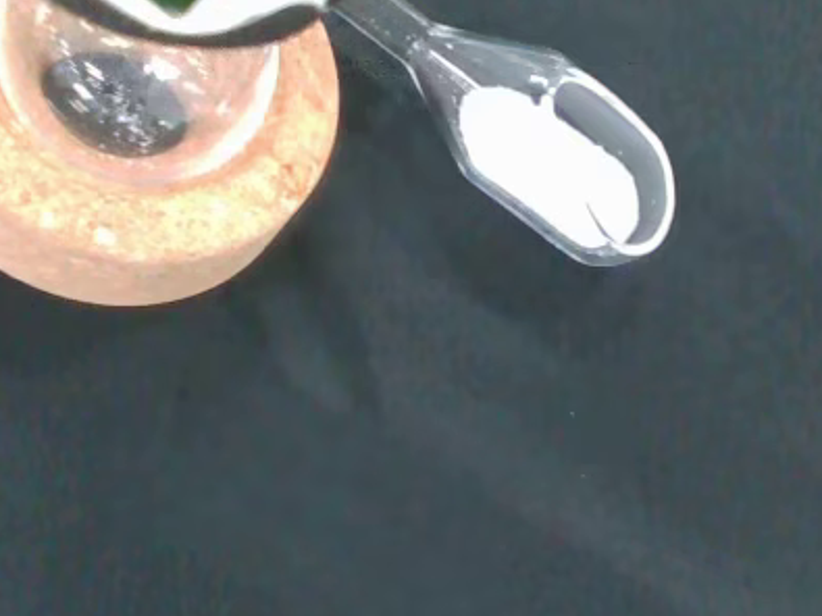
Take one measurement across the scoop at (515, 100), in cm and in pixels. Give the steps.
Real size: about 3.3 cm
Edges: (463, 171), (552, 53)
Apparent size = sqrt((552 - 463)^2 + (171 - 53)^2) = 148 px
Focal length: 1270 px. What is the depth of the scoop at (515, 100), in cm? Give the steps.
Distance from the camera = focal length * real size / apparent size = 1270 * 3.3 / 148 = 28.3 cm
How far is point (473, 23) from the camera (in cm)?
30.9
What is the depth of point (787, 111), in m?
0.351
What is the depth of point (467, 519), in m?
0.276
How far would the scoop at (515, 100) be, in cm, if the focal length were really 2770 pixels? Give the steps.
Distance from the camera = focal length * real size / apparent size = 2770 * 3.3 / 148 = 61.8 cm
